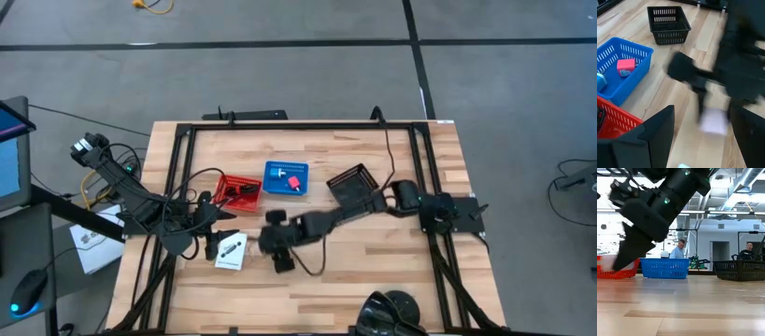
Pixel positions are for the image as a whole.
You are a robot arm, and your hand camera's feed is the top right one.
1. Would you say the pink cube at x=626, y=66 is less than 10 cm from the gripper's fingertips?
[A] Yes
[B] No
B
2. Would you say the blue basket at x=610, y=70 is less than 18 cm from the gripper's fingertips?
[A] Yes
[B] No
B
